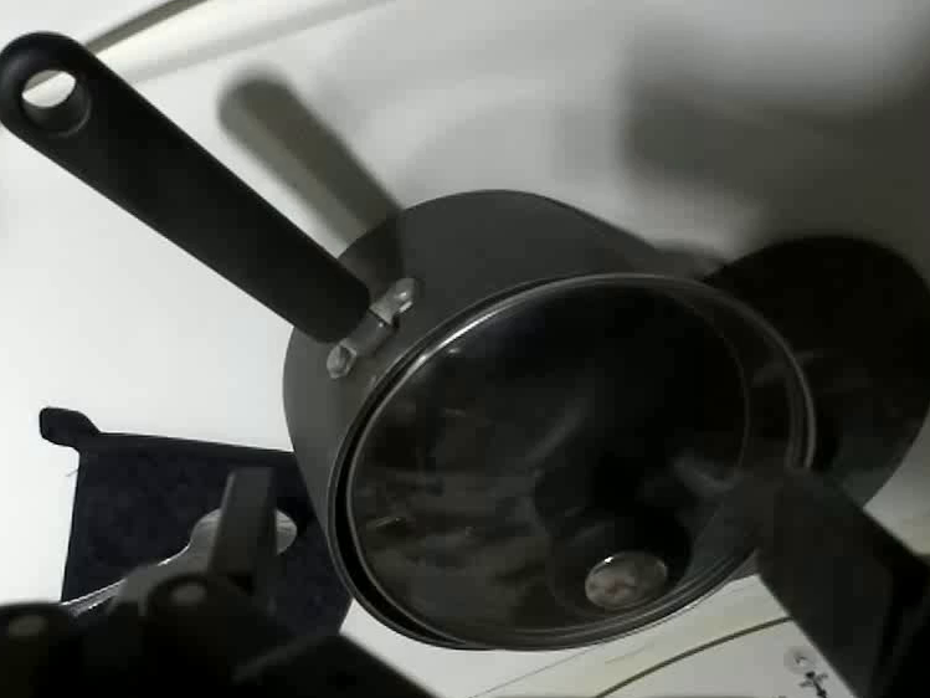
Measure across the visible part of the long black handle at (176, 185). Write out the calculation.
True span ≈ 14.7 cm
Edges: (0, 54), (360, 323)
Span in the image = √((360 - 0)² + (323 - 54)²) = 449 px
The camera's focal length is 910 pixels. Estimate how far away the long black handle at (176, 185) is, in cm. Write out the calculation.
Distance from the camera = focal length × true span / span in the image = 910 × 14.7 / 449 = 29.8 cm
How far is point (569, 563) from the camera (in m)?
0.368
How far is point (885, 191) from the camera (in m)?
0.474
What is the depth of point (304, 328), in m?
0.336
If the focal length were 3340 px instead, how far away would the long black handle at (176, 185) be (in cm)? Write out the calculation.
Distance from the camera = focal length × true span / span in the image = 3340 × 14.7 / 449 = 109.3 cm
